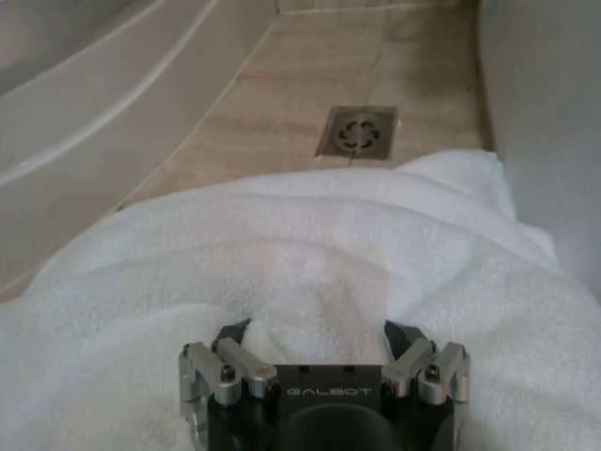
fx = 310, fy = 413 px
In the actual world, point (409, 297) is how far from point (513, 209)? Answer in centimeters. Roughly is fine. Estimated: 15 centimeters.
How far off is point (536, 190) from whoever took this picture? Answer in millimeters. 244 millimeters, roughly.
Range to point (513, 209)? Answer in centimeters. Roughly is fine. Around 27 centimeters.
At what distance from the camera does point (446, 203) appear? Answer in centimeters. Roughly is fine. About 26 centimeters from the camera.
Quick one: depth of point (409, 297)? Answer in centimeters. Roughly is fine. Close to 19 centimeters.
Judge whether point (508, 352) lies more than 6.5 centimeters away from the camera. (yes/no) yes
